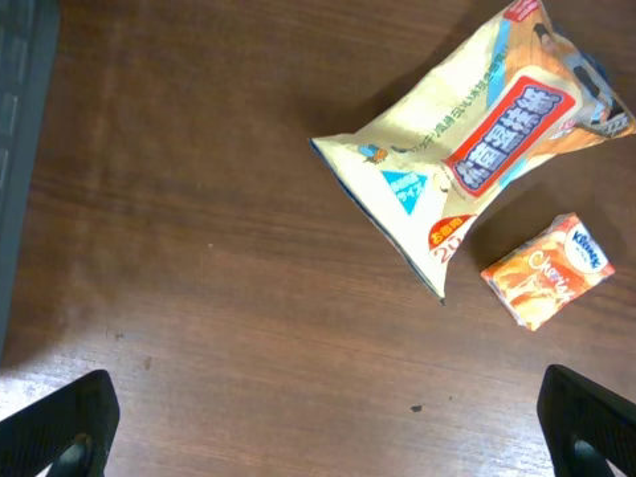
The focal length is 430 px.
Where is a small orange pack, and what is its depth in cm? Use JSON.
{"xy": [547, 270], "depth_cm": 29.8}
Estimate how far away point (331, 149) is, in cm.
27.0
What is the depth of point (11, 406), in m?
0.345
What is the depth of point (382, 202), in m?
0.270
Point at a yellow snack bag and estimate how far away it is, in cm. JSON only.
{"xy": [476, 134], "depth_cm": 28.9}
